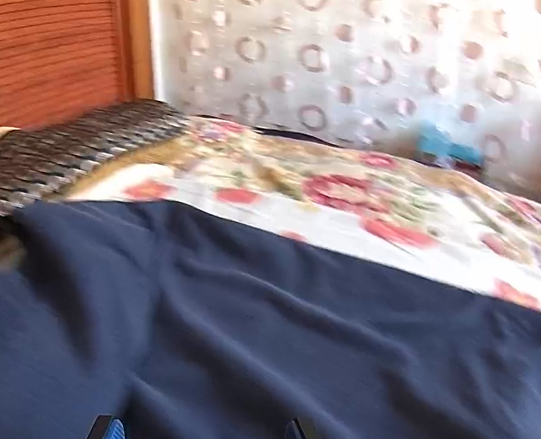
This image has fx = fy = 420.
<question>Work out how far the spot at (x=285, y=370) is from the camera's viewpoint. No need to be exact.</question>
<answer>21 cm.</answer>
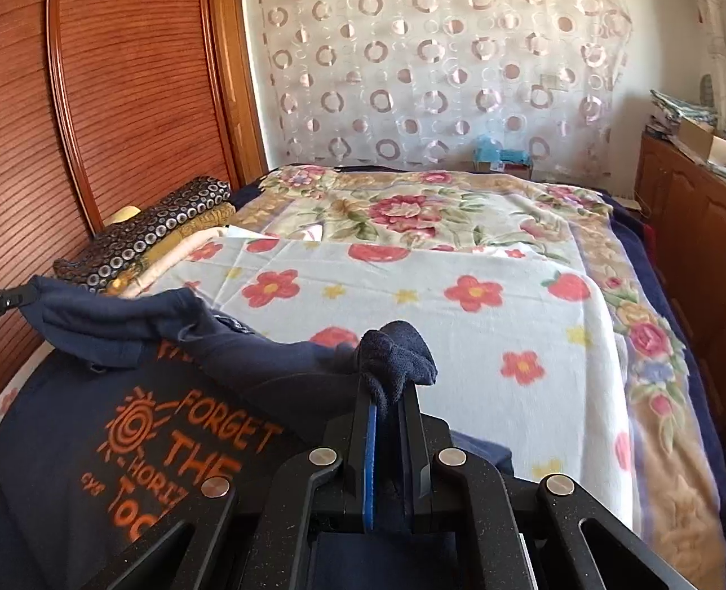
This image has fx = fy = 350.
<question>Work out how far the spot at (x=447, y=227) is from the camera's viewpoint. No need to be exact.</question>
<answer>105 cm.</answer>
